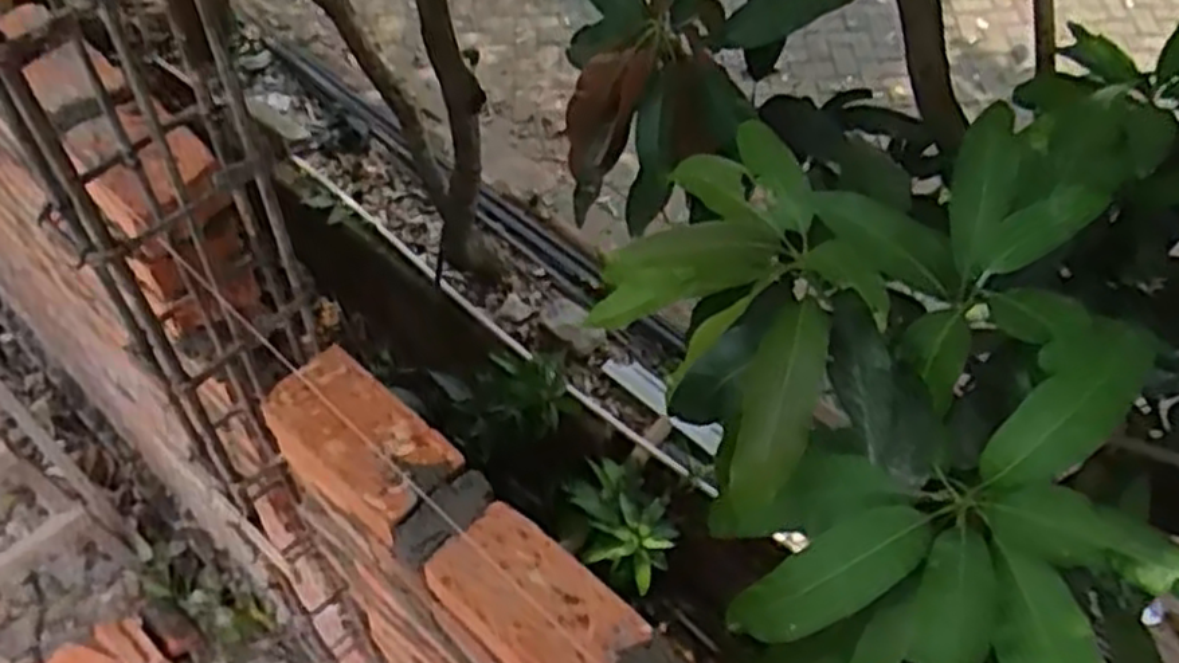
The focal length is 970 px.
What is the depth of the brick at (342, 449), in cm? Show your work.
Edge pixels: (277, 384), (415, 503)
Physical span ≈ 14.7 cm
Span in pixels = √((415 - 277)² + (503 - 384)²) = 182 px
Depth = focal length · physical span / span in pixels = 970 · 14.7 / 182 = 78.3 cm
